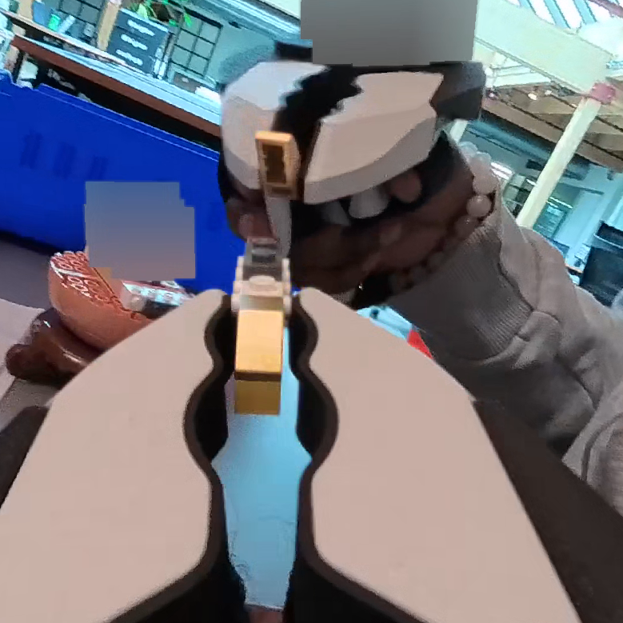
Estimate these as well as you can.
From the lens, the spot at pixel [255, 384] is about 4.4in away.
In this image, the depth of the spot at pixel [261, 488] is roughly 11.8in.
Seen from the camera, the spot at pixel [104, 607] lies at a depth of 2.5in.
In the real scene, the spot at pixel [255, 384] and the spot at pixel [69, 440] are separated by 1.4in, point to point.
The scene depth at the spot at pixel [364, 244] is 10.3in.
